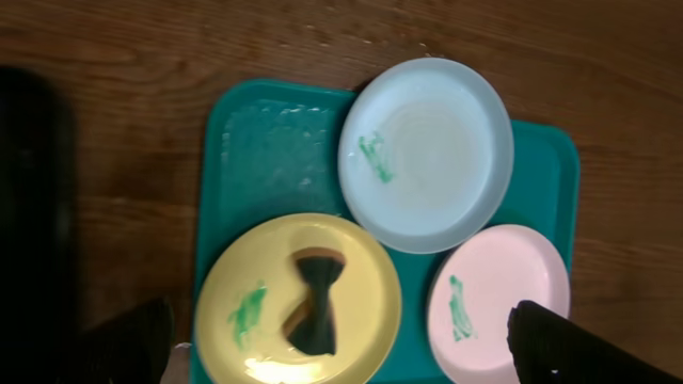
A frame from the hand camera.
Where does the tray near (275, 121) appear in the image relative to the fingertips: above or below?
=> above
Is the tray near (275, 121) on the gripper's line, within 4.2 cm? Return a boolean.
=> false
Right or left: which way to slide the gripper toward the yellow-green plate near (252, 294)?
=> left
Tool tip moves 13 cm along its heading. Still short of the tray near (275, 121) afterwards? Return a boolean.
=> true
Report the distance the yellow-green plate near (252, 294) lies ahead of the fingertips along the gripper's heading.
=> 17 cm
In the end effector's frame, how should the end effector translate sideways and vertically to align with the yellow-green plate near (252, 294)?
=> left 8 cm / down 15 cm
